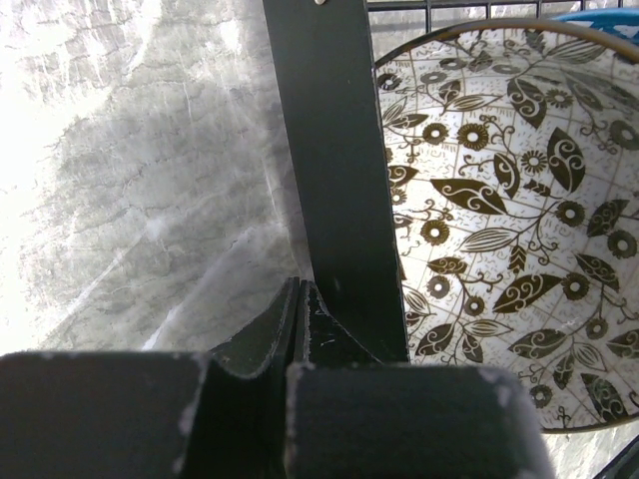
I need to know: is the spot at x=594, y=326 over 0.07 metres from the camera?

Yes

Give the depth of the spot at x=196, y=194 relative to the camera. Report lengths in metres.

0.15 metres

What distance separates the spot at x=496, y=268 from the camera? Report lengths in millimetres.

180 millimetres

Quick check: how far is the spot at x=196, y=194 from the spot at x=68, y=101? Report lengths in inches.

2 inches

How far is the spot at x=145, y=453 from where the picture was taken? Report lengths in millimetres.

29 millimetres

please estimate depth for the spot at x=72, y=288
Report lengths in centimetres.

13 centimetres

